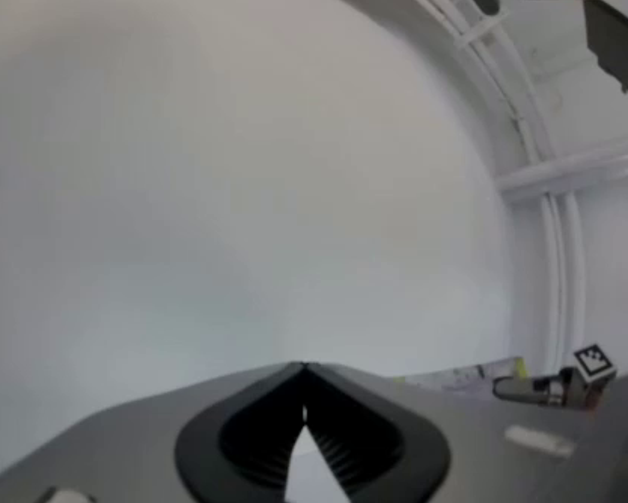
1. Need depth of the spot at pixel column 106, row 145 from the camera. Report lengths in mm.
363
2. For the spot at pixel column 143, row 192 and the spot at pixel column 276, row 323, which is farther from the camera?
spot at pixel column 276, row 323
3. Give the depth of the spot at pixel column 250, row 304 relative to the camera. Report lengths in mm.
497
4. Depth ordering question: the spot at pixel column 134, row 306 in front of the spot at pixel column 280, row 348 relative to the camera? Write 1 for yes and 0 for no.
1
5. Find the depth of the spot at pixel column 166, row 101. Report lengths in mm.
435
